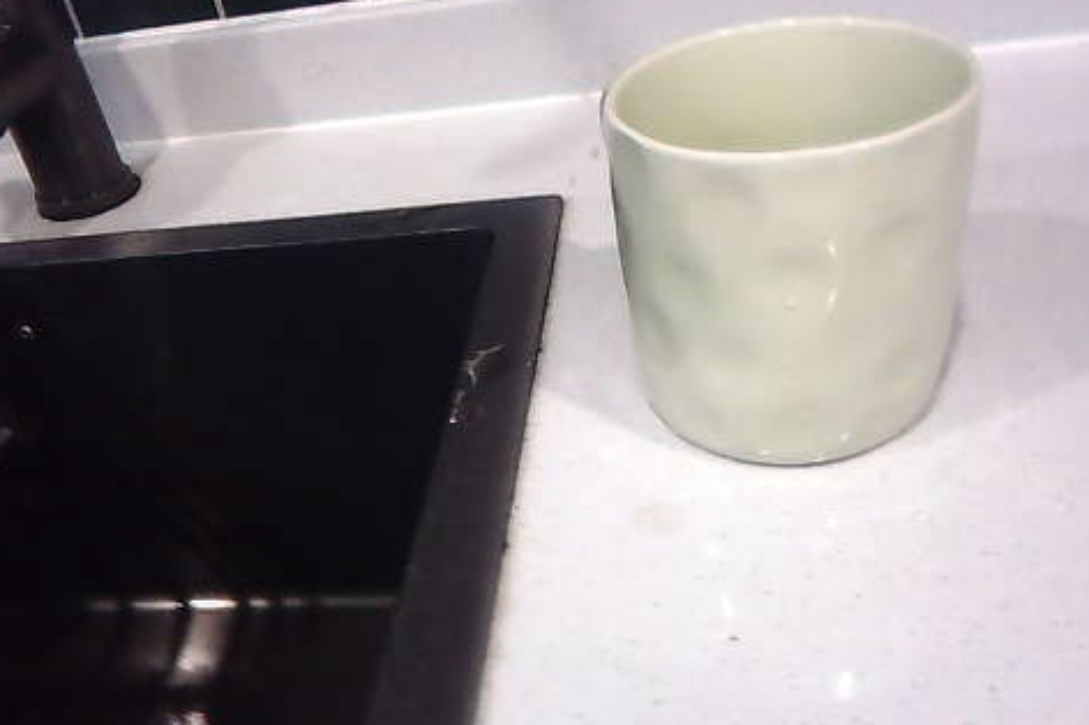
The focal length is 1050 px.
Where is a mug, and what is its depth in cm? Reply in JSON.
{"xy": [792, 158], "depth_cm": 22.6}
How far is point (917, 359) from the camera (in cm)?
27.3
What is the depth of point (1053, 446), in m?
0.277
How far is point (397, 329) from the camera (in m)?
0.446
